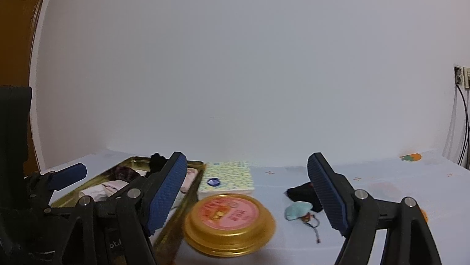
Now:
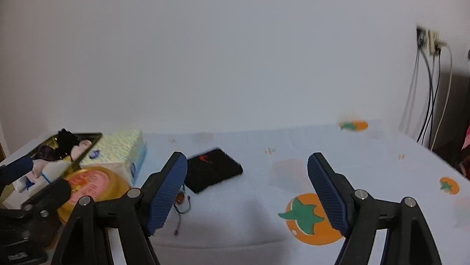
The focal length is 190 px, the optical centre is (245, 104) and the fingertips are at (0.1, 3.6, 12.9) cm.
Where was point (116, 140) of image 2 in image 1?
[231, 169]
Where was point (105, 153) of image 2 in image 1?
[227, 181]
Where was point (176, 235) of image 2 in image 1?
[318, 243]
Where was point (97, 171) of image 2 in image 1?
[235, 198]
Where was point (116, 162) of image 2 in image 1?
[248, 189]
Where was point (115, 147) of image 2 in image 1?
[235, 176]
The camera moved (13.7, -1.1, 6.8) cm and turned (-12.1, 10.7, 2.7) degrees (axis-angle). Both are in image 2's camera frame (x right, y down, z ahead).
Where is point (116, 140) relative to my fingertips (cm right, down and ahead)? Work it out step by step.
Match in image 1: (231, 169)
Lens distortion: too large to triangulate
Depth: about 26.5 cm
Right of the camera: about -22.0 cm
Down from the camera: about 6.1 cm
From the fingertips = (right, down, depth) - fingertips = (-22.0, 6.1, 26.5) - (0.1, 3.6, 12.9) = (-22.1, 2.5, 13.6) cm
Between the fingers? no
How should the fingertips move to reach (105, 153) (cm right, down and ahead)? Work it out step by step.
Match in image 1: (227, 181)
Lens distortion: too large to triangulate
Depth: about 22.2 cm
Right of the camera: about -21.4 cm
Down from the camera: about 7.5 cm
From the fingertips = (right, down, depth) - fingertips = (-21.4, 7.5, 22.2) - (0.1, 3.6, 12.9) = (-21.5, 3.9, 9.3) cm
Between the fingers? no
